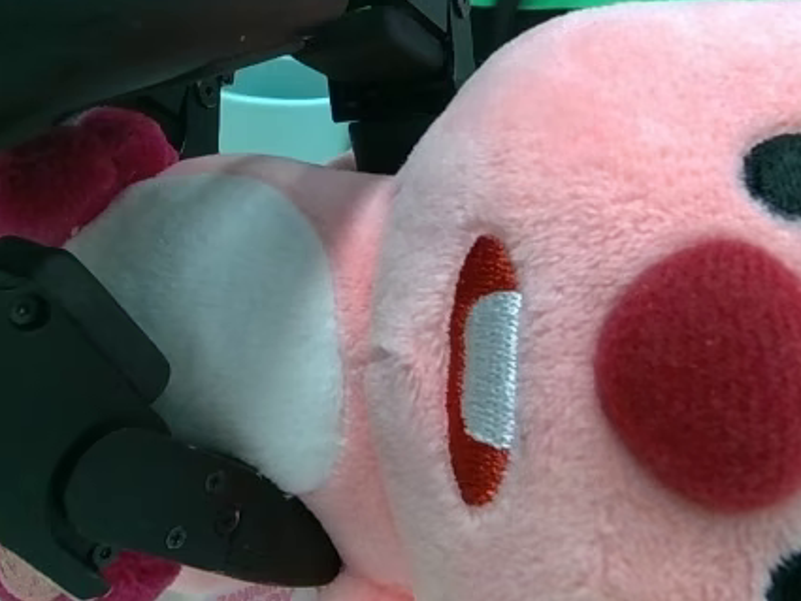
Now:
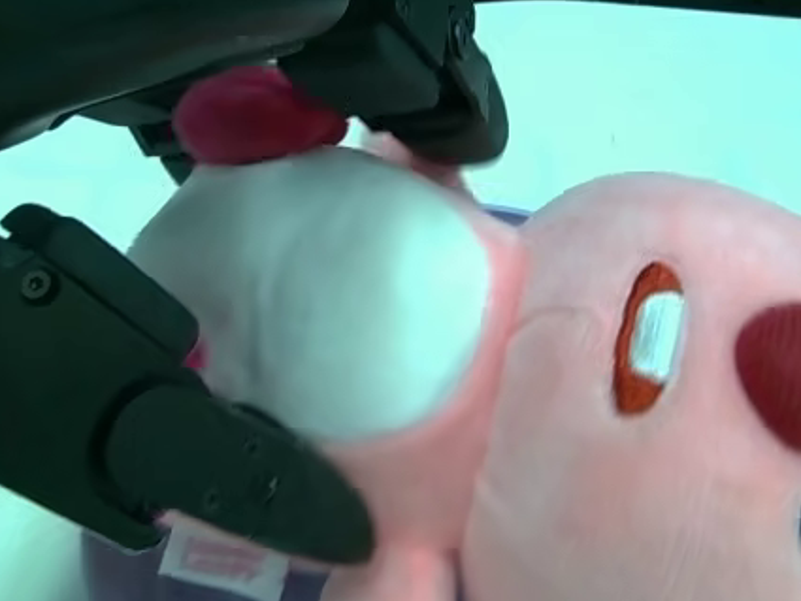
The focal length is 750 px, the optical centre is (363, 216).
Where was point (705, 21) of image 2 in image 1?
out of view
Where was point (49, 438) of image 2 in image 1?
on the gripper
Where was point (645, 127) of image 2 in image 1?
out of view
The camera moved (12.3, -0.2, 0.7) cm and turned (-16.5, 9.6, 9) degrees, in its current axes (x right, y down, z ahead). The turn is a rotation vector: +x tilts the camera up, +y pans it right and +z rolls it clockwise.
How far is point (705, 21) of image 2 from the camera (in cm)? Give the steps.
Match in image 1: out of view, so can't triangulate
Depth by eye ≈ 46.9 cm
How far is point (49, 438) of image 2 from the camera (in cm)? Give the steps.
Match in image 1: it moves with the camera, so can't triangulate
Depth by eye ≈ 8.8 cm
